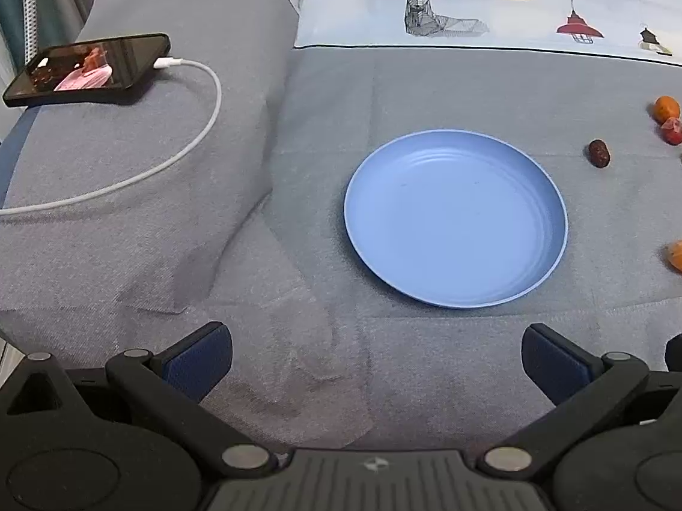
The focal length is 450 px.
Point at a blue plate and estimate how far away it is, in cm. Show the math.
Pixel: (454, 217)
Endpoints: (345, 219), (566, 219)
Apparent size = 566 - 345 = 221 px
Physical size ≈ 19.8 cm
Depth = focal length * physical size / apparent size = 450 * 19.8 / 221 = 40.3 cm
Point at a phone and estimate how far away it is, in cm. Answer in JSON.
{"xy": [97, 71], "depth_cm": 29.1}
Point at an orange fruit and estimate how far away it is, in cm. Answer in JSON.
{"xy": [664, 108], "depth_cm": 47.1}
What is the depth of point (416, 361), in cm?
32.7
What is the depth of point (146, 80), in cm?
30.0
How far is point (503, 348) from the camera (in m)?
0.329
